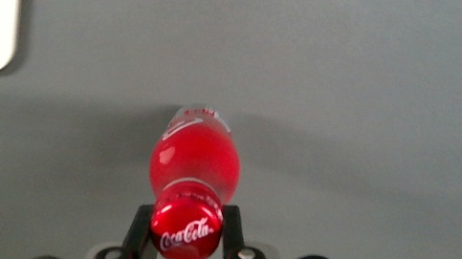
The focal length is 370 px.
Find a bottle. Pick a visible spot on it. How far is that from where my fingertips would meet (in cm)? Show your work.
Where the fingertips would meet: pixel (184, 226), depth ~ 15.5 cm
Bottle: pixel (195, 159), depth ~ 17.9 cm
Ahead = object depth - fingertip depth = 17.9 - 15.5 = 2.4 cm
Right of the fingertips ~ 0.4 cm
Down from the fingertips ~ -2.5 cm
Distance = sqrt(ahead**2 + right**2 + down**2) = sqrt(2.4**2 + 0.4**2 + (-2.5)**2) = 3.5 cm
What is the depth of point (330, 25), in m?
0.371
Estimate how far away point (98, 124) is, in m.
0.393
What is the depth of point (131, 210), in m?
0.410
